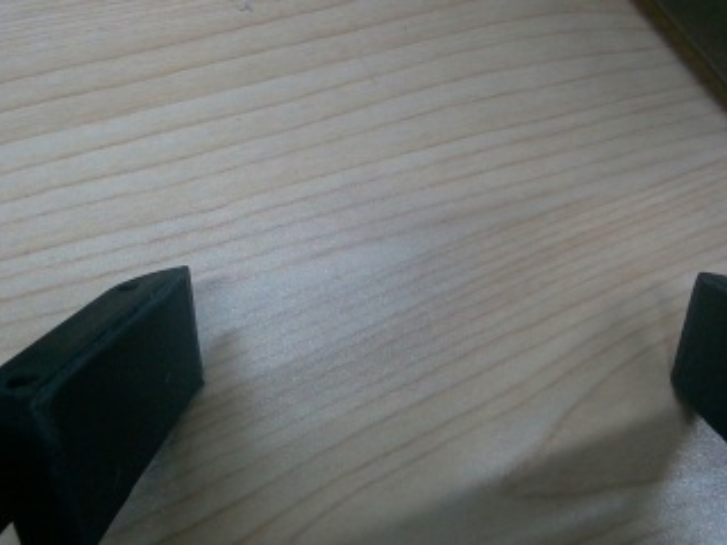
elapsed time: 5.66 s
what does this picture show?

it's a close-up of a pale wood-grain surface with two black gripper fingers at the sides and a dark edge in the top right corner.

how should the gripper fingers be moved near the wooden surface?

slowly, without scraping it

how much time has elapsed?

5.66 seconds have elapsed.

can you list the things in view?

a light wood-grain surface, two black gripper fingers and a dark area past an edge in the top right corner.

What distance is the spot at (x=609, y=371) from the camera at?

About 9.8 centimeters

